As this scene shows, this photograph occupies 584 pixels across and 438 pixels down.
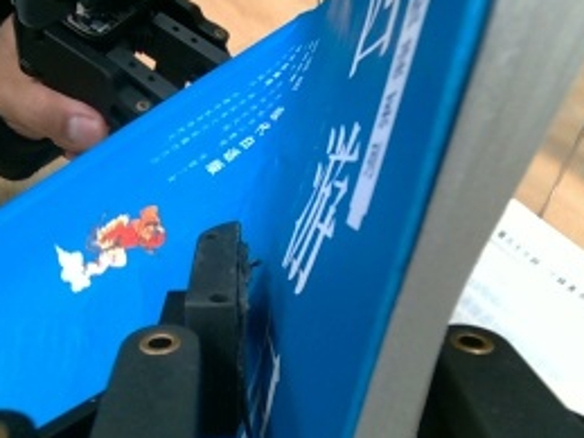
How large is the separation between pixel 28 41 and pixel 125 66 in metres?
0.039

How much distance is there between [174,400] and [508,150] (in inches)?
1.74

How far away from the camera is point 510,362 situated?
69mm

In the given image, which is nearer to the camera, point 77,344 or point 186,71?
point 77,344

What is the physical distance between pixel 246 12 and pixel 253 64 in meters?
0.340

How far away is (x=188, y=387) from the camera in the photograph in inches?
2.32

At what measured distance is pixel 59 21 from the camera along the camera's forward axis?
192 mm

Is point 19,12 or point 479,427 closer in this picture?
point 479,427

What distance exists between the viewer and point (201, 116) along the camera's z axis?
0.585 feet

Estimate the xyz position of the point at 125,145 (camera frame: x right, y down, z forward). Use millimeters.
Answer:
(-60, -26, 173)

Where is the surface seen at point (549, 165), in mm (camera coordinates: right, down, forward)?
(158, -33, 319)

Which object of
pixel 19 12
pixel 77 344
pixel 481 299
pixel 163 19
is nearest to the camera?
pixel 77 344

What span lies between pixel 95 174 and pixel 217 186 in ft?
0.144

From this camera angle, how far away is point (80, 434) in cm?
6.2

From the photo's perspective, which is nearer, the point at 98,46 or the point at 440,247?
the point at 440,247

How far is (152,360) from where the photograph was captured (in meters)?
0.064

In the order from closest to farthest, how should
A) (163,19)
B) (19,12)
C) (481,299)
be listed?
(19,12) → (163,19) → (481,299)

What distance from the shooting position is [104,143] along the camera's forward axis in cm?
17.3

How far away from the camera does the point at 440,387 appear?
6.7cm

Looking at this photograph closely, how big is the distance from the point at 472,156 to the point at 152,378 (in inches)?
1.76

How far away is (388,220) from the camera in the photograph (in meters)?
0.054

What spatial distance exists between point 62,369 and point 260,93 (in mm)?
116

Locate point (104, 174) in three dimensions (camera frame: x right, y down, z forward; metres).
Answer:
(-0.066, -0.016, 0.169)
